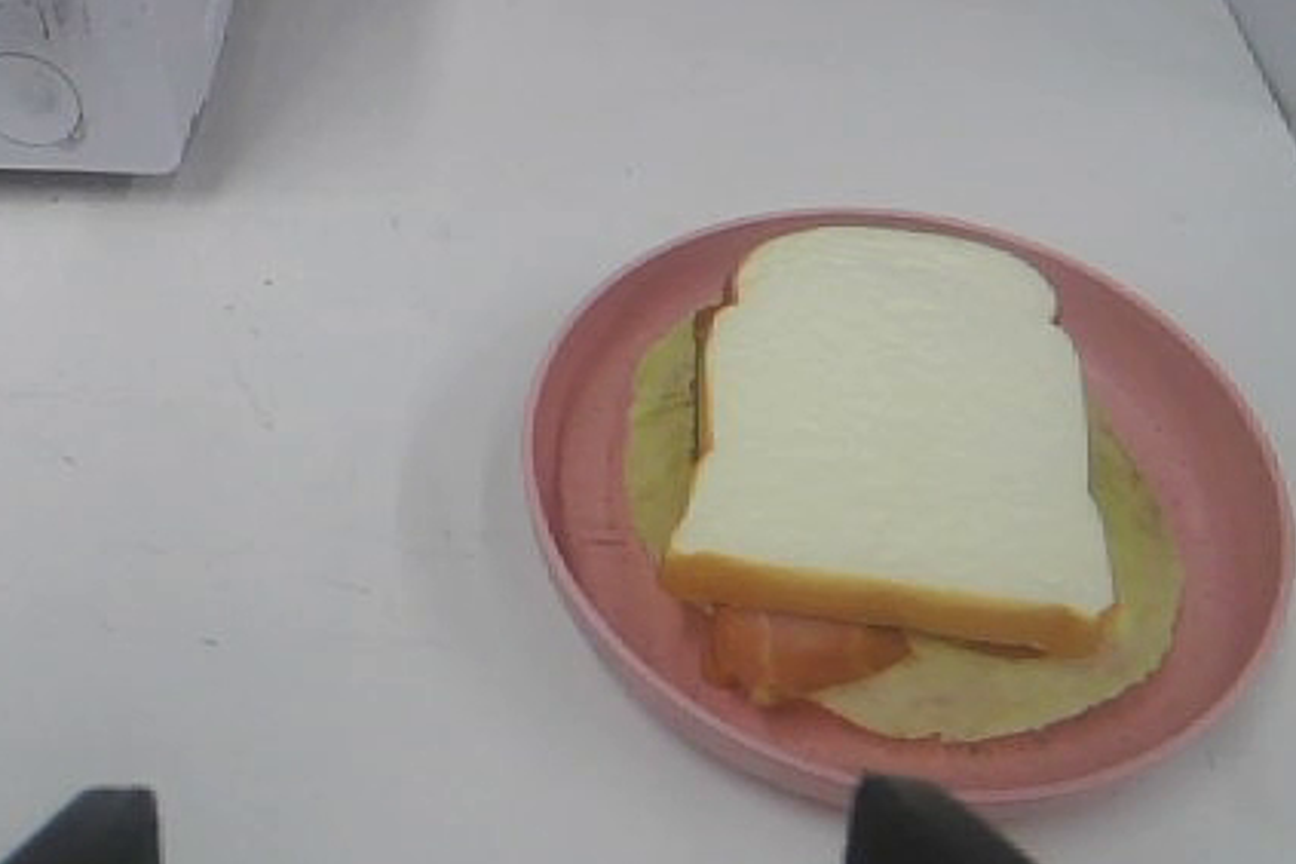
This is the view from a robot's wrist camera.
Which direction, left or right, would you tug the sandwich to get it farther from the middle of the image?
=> right
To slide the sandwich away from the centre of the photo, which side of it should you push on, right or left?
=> left
